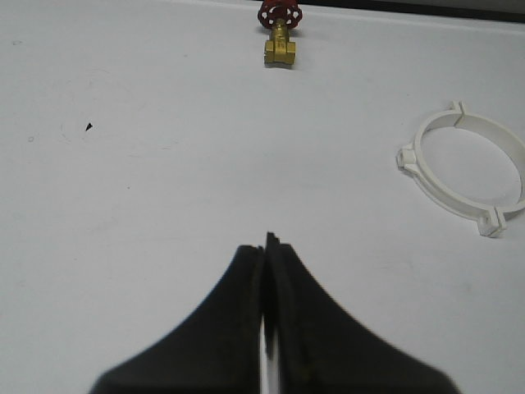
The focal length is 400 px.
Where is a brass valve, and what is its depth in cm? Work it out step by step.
Location: (280, 49)
Edge pixels: (268, 40), (294, 42)
Span in pixels = √((294 - 268)² + (42 - 40)²) = 26 px
Real span ≈ 3.0 cm
Distance = focal length × real span / span in pixels = 400 × 3.0 / 26 = 46.2 cm
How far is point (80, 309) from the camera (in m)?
0.299
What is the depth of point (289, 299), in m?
0.087
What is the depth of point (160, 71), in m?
0.442
